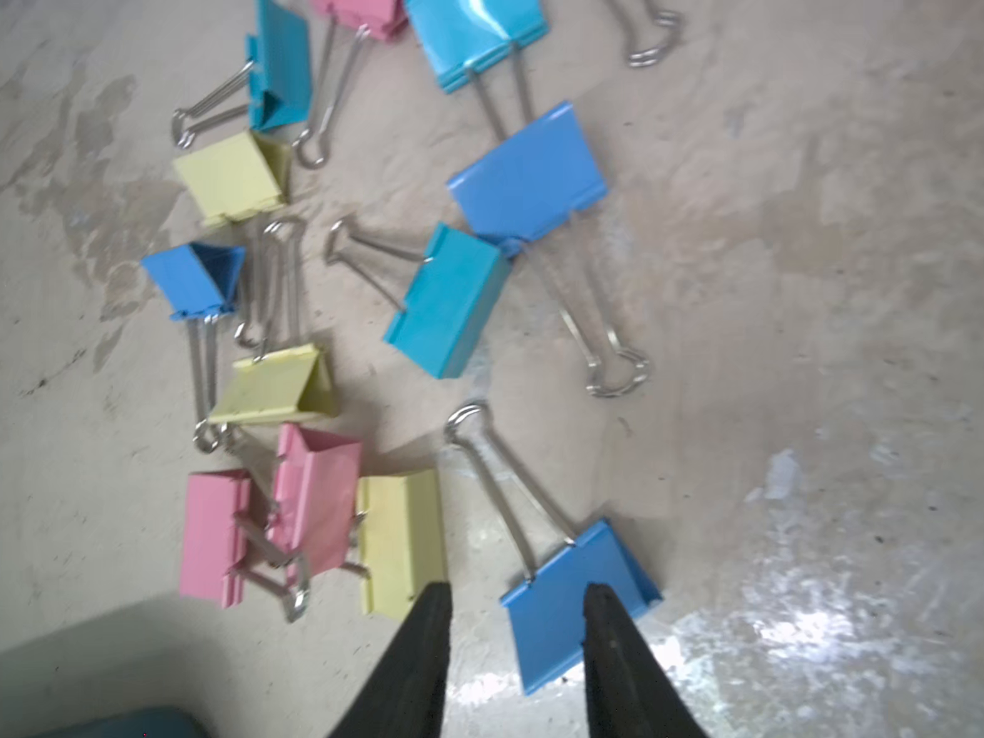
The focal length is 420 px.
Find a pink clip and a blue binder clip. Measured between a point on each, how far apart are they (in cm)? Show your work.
Pink clip: at (320, 457), depth ~ 15.6 cm
Blue binder clip: at (542, 603), depth ~ 15.6 cm
Offset across the image ~ 9.6 cm
Depth offset = 15.6 - 15.6 = 0.0 cm
Straight-line distance = sqrt(offset across the image**2 + depth offset**2) = sqrt(9.6**2 + 0.0**2) = 9.6 cm
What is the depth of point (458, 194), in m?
0.16
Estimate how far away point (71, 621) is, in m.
0.25
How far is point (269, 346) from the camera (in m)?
0.22
